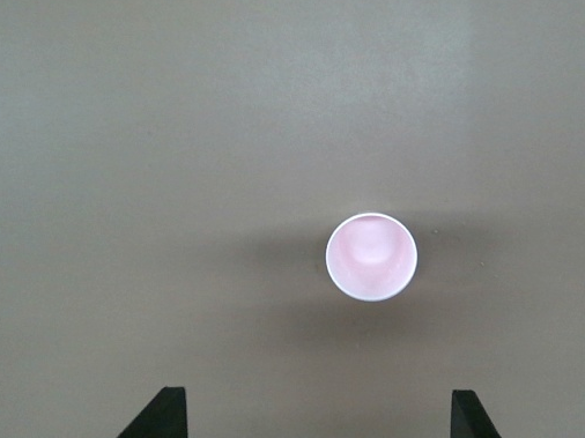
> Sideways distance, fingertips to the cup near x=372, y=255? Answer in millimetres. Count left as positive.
-33
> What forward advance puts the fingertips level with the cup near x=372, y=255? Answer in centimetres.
28.6
